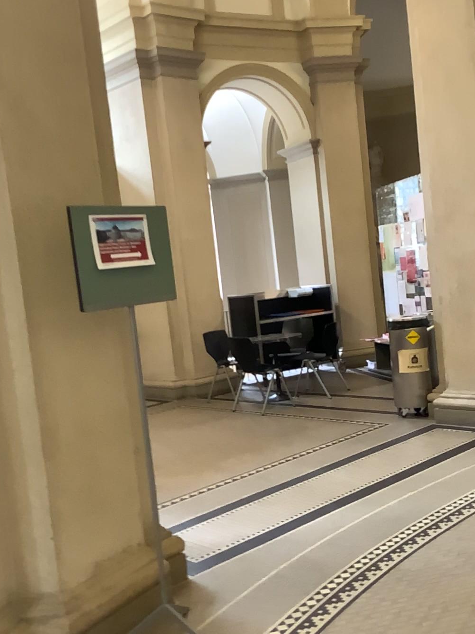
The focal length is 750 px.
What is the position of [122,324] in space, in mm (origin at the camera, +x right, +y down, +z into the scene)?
(-513, 32, 3351)

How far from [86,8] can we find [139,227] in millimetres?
1284

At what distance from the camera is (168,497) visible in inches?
196

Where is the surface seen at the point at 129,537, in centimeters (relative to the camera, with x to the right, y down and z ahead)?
(-47, 96, 326)

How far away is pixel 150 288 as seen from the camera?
10.2 feet

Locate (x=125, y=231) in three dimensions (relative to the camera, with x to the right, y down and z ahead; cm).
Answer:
(-45, -34, 301)

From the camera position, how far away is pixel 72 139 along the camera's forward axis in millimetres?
3292

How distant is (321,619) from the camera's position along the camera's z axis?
10.3 feet

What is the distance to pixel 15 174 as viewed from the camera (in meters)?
2.98

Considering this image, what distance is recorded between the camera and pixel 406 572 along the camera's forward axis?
3.50 meters

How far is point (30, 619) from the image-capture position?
298cm

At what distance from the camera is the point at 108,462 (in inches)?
129

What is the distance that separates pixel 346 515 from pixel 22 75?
115 inches

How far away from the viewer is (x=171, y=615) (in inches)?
130
